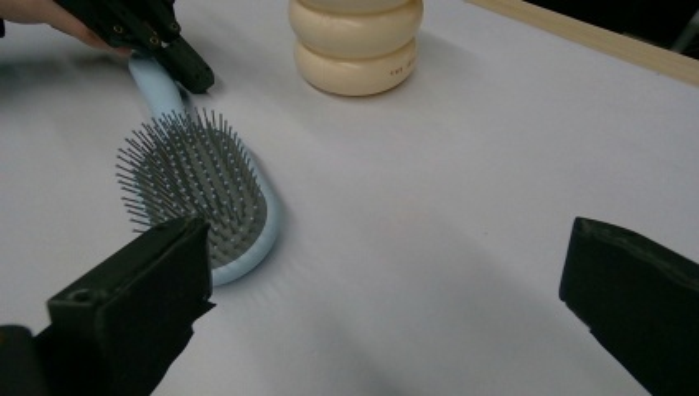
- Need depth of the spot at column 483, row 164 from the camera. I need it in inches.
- Depth: 9.4 inches.
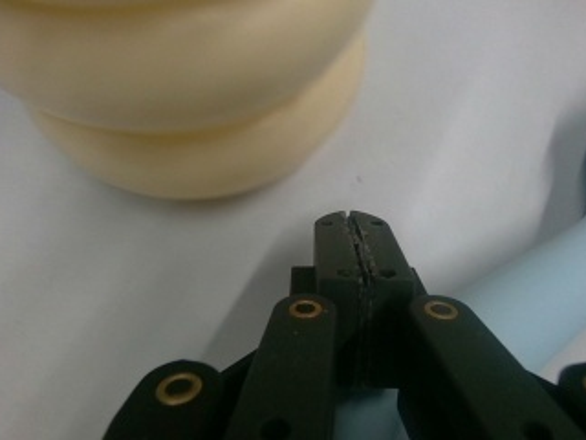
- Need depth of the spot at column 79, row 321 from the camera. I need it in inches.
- Depth: 4.3 inches.
